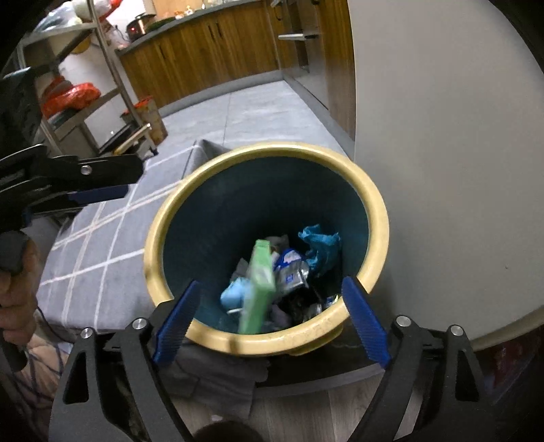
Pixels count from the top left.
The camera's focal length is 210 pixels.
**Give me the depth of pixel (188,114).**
Approx. 51.8 in

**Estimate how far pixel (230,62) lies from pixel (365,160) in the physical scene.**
Approx. 62.3 in

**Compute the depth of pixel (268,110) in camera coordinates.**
Approx. 40.5 in

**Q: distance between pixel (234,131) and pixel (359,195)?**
Approx. 34.9 in

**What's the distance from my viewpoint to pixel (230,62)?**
Approx. 48.9 in

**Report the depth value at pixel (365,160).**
Approx. 10.5 in

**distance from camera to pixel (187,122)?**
Approx. 46.9 in

